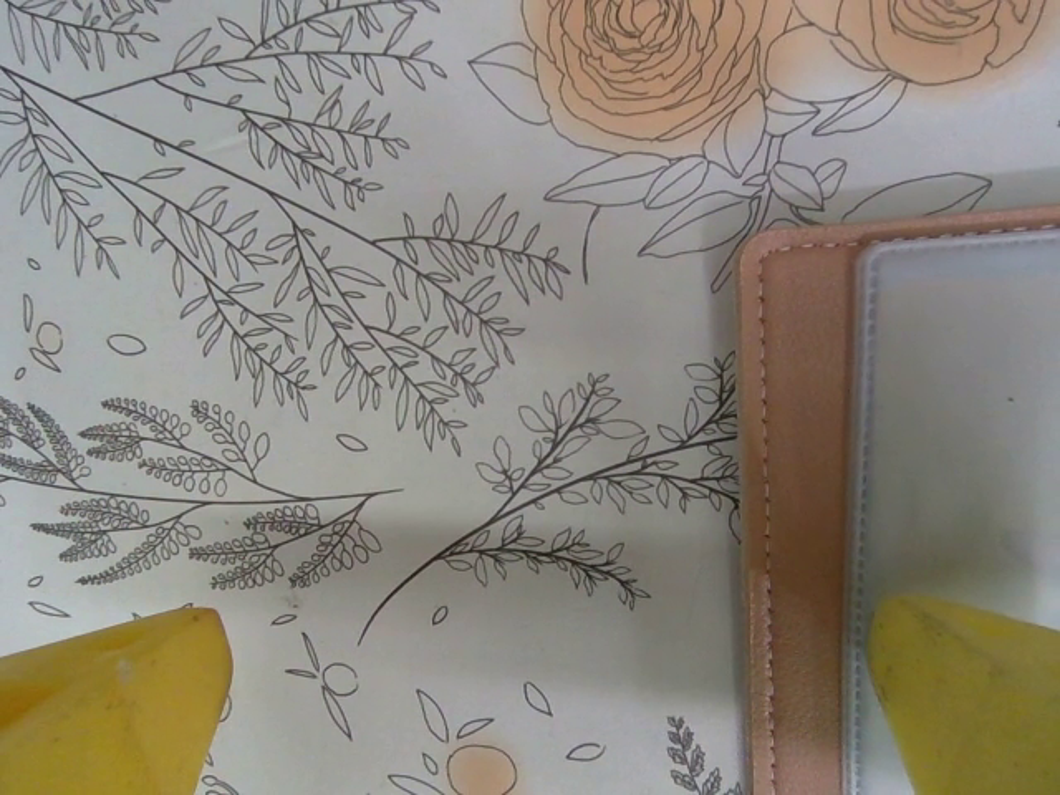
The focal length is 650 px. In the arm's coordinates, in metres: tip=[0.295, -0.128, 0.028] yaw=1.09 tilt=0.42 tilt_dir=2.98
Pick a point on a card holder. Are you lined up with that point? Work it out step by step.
Card holder: at (797, 272)
Spot straight below the gripper: (560, 596)
Gap right in the picture ≈ 0.037 m
Gap up in the picture ≈ 0.052 m
Picture right, in the arm's axes = (cos(yaw), sin(yaw)) = (cos(1.09), sin(1.09)) = (0.462, 0.887)
Picture up, in the arm's axes = (-sin(yaw), cos(yaw)) = (-0.887, 0.462)
Move = gap right × picture right + gap up × picture up = 0.037 × (0.462, 0.887) + 0.052 × (-0.887, 0.462) = (-0.029, 0.057) m
New position = tip + move = (0.295, -0.128) + (-0.029, 0.057) = (0.266, -0.071) m
Distance to move = √((-0.029)² + 0.057²) = 0.064 m
Lined up (within 0.02 m)? 0.064 ≥ 0.02, so no
